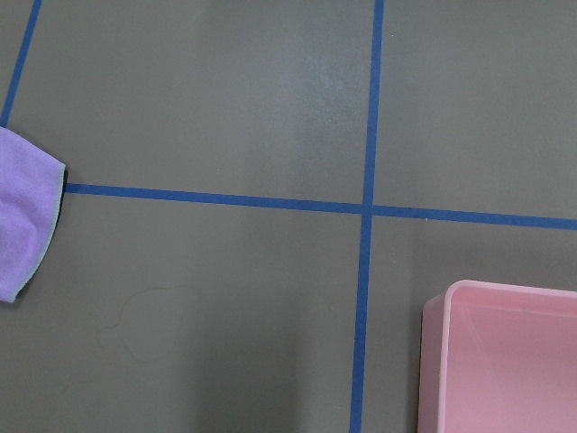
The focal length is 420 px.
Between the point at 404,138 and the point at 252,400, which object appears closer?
the point at 252,400

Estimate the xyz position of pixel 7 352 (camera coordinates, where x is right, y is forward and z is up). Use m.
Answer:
(-0.275, 0.404, -0.134)

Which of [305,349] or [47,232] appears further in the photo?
[47,232]

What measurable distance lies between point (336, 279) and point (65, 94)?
35.9cm

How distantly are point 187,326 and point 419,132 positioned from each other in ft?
0.99

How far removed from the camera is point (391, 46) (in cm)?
44.9

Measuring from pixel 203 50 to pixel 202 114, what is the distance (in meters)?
0.08

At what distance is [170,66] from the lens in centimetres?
46.1

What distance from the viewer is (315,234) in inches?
16.13

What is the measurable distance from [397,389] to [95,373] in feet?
0.92

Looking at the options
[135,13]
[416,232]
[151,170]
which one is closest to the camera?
[416,232]

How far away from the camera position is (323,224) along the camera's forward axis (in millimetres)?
412

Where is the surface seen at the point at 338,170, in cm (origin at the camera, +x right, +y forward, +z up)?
(5.0, 42.2, 4.5)

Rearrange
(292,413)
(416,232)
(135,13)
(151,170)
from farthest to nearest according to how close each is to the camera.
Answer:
(135,13), (151,170), (416,232), (292,413)

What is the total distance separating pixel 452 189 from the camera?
1.347ft

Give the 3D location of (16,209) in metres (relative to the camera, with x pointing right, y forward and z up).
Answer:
(-0.275, 0.418, 0.005)

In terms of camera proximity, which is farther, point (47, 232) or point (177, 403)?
point (47, 232)

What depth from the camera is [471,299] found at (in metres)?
0.36

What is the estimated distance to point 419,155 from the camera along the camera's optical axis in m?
0.42

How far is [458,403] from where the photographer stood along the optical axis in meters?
0.37

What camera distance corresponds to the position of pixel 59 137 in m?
0.45

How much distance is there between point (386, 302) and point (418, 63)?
0.25 m

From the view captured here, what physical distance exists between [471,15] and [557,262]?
27.2 centimetres
